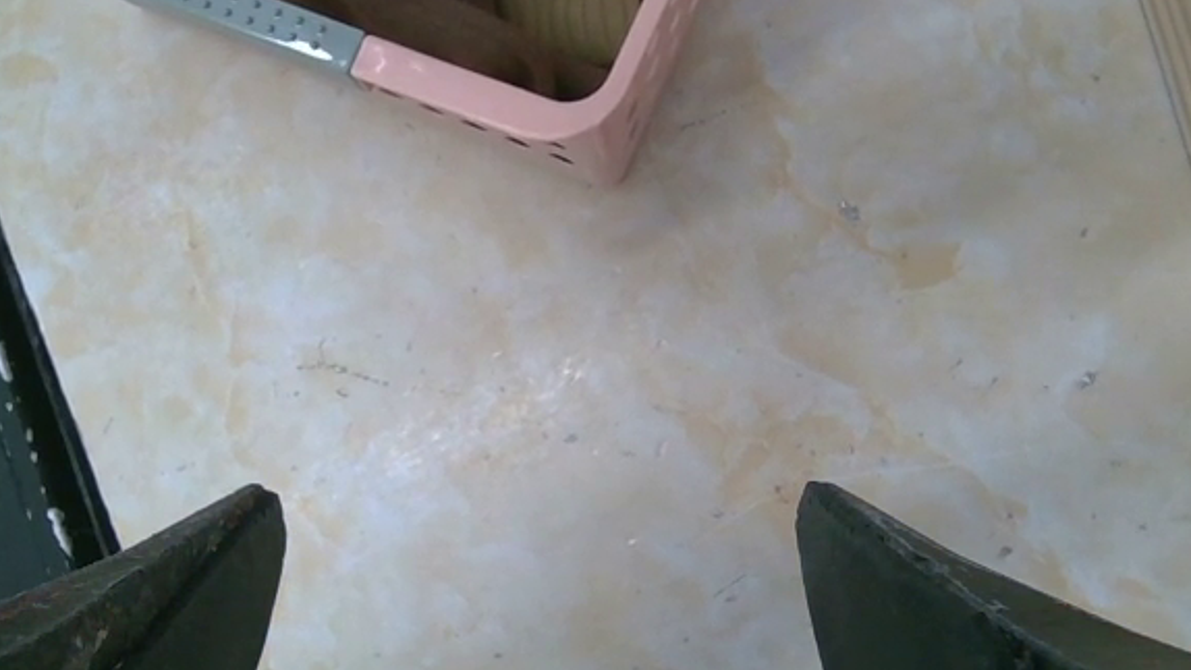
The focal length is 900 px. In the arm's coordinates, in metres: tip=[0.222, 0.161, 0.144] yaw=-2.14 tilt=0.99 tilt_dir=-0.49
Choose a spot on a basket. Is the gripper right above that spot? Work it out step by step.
Basket: pixel (571, 135)
Going straight down, the gripper lands at: (599, 497)
Gap right in the picture ~ 0.002 m
Gap up in the picture ~ 0.083 m
Picture right, in the arm's axes = (cos(yaw), sin(yaw)) = (cos(-2.14), sin(-2.14)) = (-0.539, -0.842)
Picture up, in the arm's axes = (-sin(yaw), cos(yaw)) = (0.842, -0.539)
Move = gap right * picture right + gap up * picture up = 0.002 * (-0.539, -0.842) + 0.083 * (0.842, -0.539) = (0.069, -0.046) m
New position = tip + move = (0.222, 0.161) + (0.069, -0.046) = (0.291, 0.115) m
Length of the move = sqrt(0.069**2 + (-0.046)**2) = 0.083 m
Lined up (within 0.02 m)? 0.083 >= 0.02, so no
